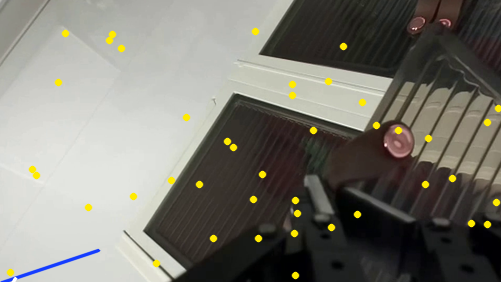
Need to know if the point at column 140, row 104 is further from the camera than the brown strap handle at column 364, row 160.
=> yes
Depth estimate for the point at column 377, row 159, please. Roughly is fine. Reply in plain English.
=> 16cm or so.
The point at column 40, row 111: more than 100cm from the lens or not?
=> yes
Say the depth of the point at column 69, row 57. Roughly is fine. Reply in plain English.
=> The camera is 166cm from the point at column 69, row 57.
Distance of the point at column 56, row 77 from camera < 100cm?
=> no
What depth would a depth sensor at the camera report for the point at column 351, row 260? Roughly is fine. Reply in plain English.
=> 10cm.
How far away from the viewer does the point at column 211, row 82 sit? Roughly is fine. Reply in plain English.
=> Estimated at 102cm.
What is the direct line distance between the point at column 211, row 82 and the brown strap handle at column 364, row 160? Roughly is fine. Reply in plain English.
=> Best guess: 89cm.
